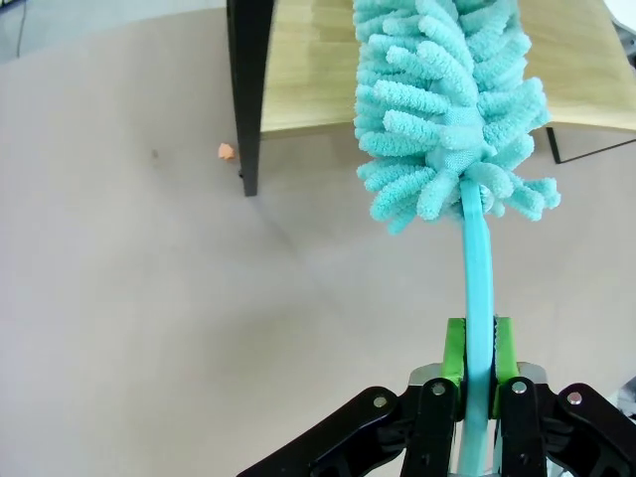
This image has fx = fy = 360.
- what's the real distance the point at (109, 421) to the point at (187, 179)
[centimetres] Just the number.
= 24.3
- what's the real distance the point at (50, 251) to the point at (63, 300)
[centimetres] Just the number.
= 4.3
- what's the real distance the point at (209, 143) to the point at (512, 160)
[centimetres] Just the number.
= 28.8
